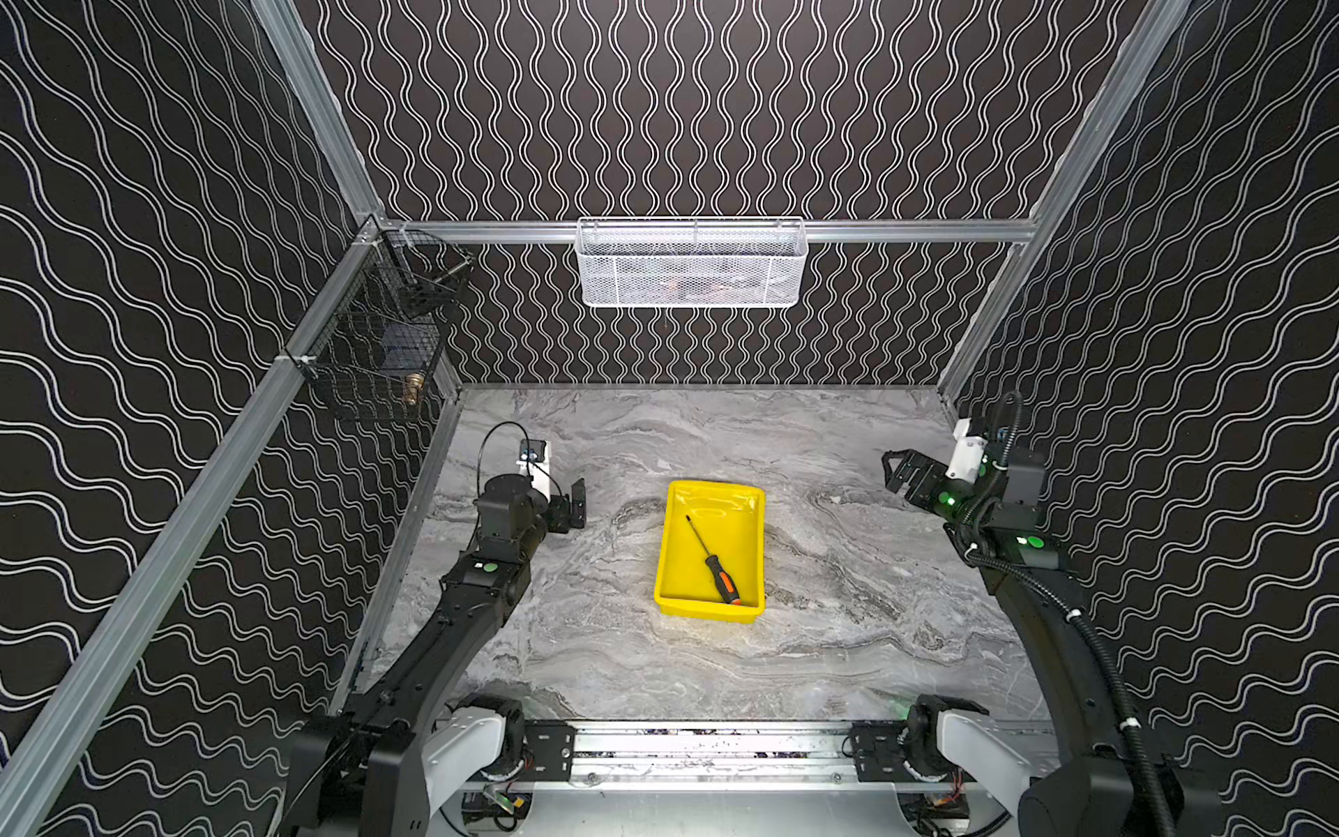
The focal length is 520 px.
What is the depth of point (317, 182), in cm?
81.3
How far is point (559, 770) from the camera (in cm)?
74.5
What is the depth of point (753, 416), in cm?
118.0
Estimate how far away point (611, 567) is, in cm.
94.6
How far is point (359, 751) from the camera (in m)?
0.437
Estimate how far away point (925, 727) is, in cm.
67.4
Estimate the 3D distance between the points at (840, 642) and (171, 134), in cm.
109.5
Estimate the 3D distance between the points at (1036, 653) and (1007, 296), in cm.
79.7
